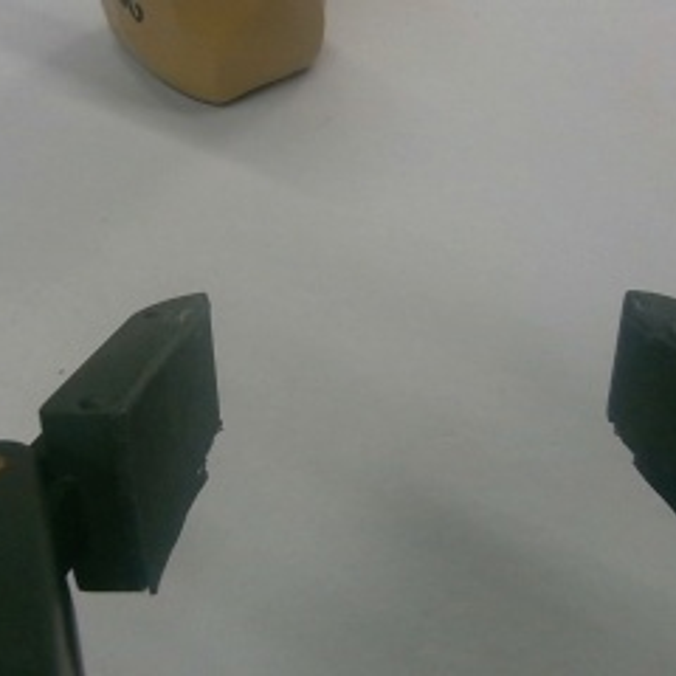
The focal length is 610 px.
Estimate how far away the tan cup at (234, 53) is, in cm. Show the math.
True size: about 6.6 cm
Edge pixels: (128, 53), (319, 53)
Size in pixels = 319 - 128 = 191 px
Depth = focal length * true size / size in pixels = 610 * 6.6 / 191 = 21.1 cm
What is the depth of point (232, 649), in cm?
11.6
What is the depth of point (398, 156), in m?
0.204
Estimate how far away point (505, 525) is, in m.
0.134
